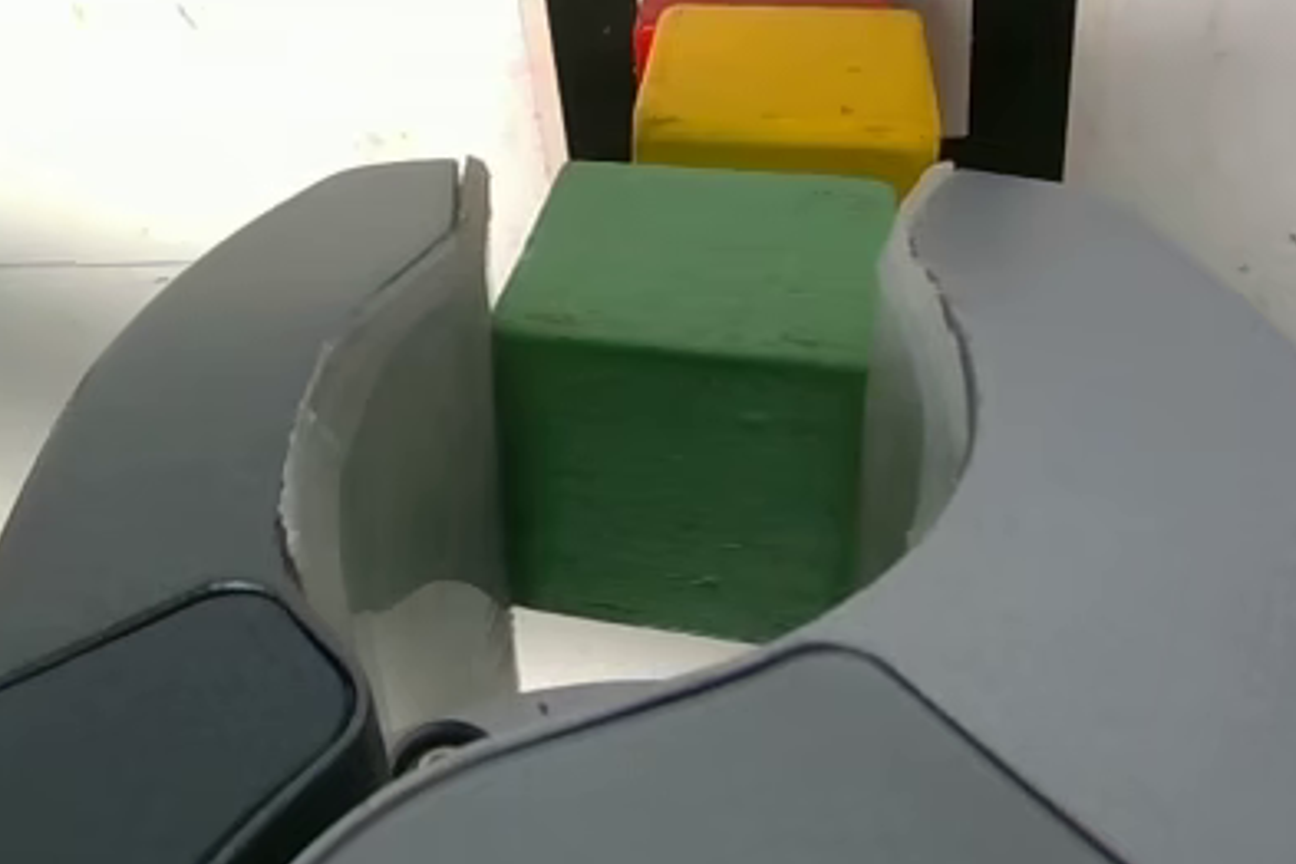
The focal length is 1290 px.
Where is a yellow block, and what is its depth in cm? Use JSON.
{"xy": [750, 87], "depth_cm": 18.2}
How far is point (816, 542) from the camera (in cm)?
12.2
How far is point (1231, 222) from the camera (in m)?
0.250
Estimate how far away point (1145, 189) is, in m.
0.250
